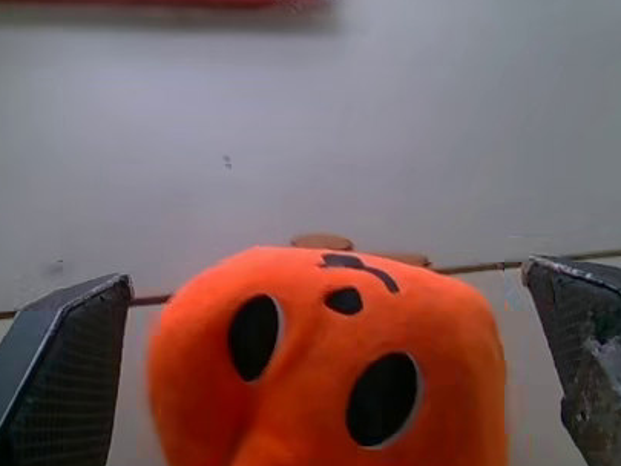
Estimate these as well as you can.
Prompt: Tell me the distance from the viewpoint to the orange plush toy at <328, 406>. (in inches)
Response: 5.1 in

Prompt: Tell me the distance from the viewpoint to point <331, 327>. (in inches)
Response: 5.3 in

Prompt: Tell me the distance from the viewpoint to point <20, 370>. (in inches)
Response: 2.6 in

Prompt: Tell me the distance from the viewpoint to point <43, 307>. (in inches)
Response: 3.1 in

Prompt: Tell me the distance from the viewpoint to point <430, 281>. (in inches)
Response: 5.8 in

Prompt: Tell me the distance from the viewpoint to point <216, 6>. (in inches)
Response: 12.5 in

